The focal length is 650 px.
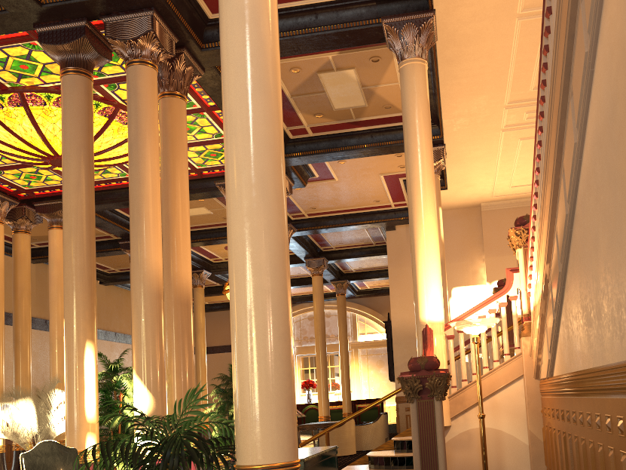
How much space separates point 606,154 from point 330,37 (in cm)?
583

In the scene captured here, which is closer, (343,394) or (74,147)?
(74,147)

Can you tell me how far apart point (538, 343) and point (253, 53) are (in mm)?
4346

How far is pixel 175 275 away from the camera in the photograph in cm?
848

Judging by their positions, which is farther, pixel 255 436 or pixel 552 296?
pixel 552 296

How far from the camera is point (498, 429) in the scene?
725cm

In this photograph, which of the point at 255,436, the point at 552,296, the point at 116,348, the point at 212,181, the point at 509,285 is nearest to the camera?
the point at 255,436

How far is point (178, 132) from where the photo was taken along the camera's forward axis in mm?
8997

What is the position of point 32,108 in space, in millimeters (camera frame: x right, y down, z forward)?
(-4151, -1811, 10647)

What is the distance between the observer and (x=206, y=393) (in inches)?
821

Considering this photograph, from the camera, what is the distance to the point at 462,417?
7383mm

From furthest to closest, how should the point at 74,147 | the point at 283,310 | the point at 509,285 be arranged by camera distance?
1. the point at 74,147
2. the point at 509,285
3. the point at 283,310

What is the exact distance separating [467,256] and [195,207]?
7.18m

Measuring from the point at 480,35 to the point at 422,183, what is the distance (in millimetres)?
2992

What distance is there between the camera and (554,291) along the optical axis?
220 inches

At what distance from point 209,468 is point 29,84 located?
848 centimetres

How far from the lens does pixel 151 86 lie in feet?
27.3

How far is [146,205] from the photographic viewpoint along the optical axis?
788cm

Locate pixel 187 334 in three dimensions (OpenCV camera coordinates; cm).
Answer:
(-156, 126, 833)

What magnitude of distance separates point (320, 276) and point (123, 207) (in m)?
7.39

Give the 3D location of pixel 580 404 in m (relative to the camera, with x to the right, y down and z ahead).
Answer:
(2.03, 1.26, 4.65)

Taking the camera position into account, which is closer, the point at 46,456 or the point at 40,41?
the point at 46,456

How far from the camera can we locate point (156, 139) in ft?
26.8
